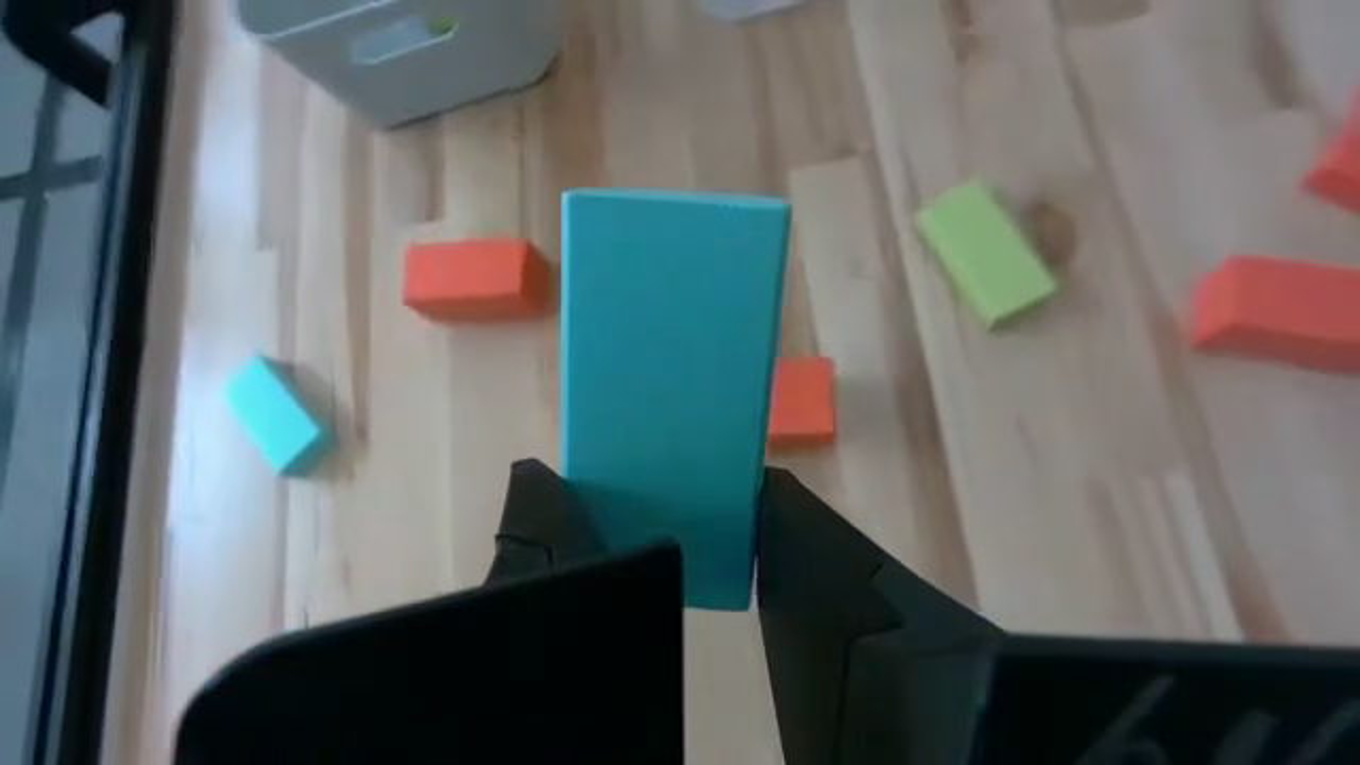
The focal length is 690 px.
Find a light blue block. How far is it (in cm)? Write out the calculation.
Position in the image: (672, 256)
Endpoints: (562, 392), (768, 405)
Size in pixels = √((768 - 562)² + (405 - 392)²) = 206 px
Physical size ≈ 2.8 cm
Distance = focal length × physical size / size in pixels = 690 × 2.8 / 206 = 9.4 cm
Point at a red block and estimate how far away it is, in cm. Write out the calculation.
Position in the image: (1278, 307)
Endpoints: (1273, 357), (1285, 260)
Size in pixels = √((1285 - 1273)² + (357 - 260)²) = 98 px
Physical size ≈ 3.7 cm
Distance = focal length × physical size / size in pixels = 690 × 3.7 / 98 = 26.1 cm
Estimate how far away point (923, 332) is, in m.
0.300
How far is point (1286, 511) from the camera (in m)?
0.256
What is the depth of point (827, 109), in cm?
33.7
